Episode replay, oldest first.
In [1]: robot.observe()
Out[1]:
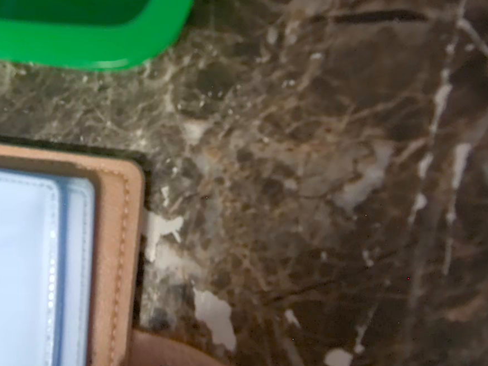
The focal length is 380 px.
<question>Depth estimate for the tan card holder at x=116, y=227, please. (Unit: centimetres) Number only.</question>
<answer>8.7</answer>
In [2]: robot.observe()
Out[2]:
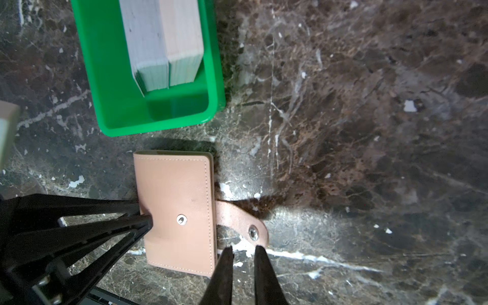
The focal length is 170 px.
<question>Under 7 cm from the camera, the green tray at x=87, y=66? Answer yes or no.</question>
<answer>no</answer>
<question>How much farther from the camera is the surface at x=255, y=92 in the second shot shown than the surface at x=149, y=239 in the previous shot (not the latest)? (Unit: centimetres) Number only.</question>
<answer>3.6</answer>
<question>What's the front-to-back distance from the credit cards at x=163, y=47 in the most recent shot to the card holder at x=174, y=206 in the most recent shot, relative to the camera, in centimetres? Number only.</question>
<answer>5.0</answer>
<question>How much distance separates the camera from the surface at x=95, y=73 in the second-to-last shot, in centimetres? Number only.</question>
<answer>8.9</answer>
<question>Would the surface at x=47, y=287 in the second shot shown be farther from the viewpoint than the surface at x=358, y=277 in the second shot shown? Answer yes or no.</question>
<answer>no</answer>
